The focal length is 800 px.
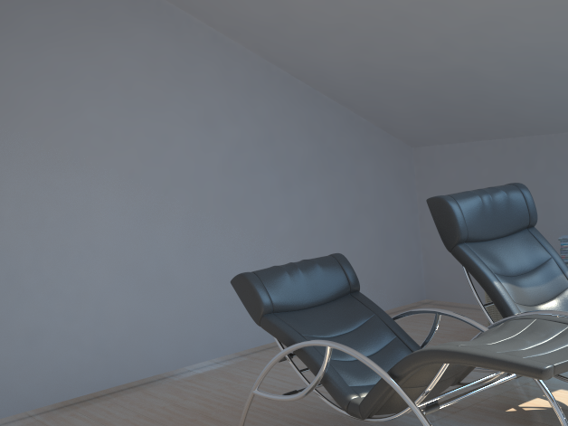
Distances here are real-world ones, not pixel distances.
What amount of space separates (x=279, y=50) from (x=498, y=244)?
2592 mm

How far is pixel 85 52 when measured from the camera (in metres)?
5.69

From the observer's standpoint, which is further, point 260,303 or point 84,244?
point 84,244

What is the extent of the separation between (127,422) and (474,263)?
7.84ft

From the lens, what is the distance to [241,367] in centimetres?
608

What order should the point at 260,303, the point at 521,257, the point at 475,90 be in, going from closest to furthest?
1. the point at 260,303
2. the point at 521,257
3. the point at 475,90

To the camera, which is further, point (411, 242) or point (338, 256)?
point (411, 242)

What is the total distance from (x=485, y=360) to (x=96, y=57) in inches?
148

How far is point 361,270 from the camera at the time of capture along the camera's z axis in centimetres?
721

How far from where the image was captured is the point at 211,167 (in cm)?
628

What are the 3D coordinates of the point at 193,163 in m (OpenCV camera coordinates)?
(-0.70, -0.38, 6.19)

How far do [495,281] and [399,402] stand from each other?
96cm

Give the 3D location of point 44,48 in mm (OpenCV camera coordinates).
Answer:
(-1616, -1109, 5522)

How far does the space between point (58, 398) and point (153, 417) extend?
33.5 inches

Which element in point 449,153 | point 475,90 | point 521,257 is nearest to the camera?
point 521,257

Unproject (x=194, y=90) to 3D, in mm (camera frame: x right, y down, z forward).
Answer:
(-686, -930, 6202)

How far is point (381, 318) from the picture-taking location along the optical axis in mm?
4467

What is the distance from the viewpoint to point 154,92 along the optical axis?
600 cm

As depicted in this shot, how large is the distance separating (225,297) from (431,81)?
2.30 meters

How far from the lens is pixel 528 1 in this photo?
4.67 meters

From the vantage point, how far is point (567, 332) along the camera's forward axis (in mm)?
3370

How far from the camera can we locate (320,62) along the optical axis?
20.8ft

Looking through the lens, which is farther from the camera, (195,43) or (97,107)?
(195,43)
